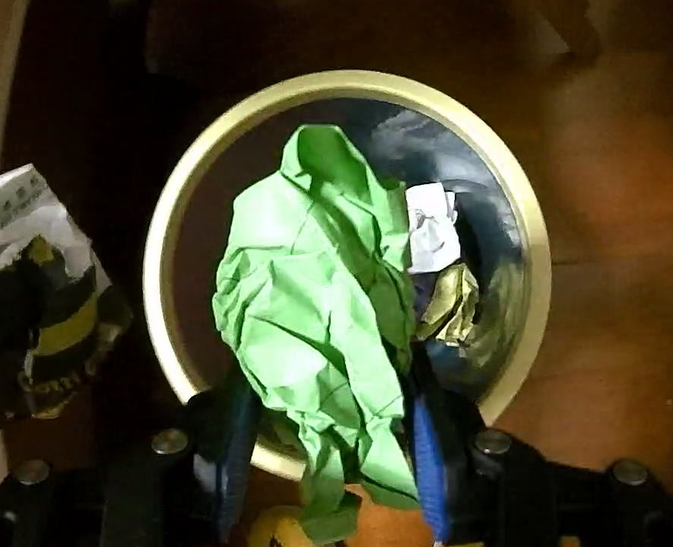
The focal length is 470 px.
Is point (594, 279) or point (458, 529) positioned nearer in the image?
point (458, 529)

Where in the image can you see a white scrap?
(430, 230)

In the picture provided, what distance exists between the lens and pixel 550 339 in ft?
1.774

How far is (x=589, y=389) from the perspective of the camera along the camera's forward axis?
0.530 metres

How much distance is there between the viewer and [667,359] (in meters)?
0.511

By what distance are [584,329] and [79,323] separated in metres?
0.558

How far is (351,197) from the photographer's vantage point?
0.120 metres

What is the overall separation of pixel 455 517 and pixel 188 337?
0.303 m

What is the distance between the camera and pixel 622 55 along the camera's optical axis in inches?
20.42

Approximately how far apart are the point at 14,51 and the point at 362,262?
17.18 inches

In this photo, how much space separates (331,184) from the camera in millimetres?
119

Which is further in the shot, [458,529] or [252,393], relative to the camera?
[252,393]

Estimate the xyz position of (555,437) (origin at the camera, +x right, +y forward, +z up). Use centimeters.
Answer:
(28.2, 53.7, -21.7)

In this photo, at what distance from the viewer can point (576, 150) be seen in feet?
1.758

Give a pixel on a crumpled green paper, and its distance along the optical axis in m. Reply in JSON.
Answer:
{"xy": [316, 283], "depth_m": 0.108}

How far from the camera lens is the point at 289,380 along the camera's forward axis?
10.3cm

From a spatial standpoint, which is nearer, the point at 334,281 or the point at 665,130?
the point at 334,281

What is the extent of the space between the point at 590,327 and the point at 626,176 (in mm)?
204

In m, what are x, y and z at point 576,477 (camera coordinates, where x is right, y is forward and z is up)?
(0.045, 0.075, -0.039)
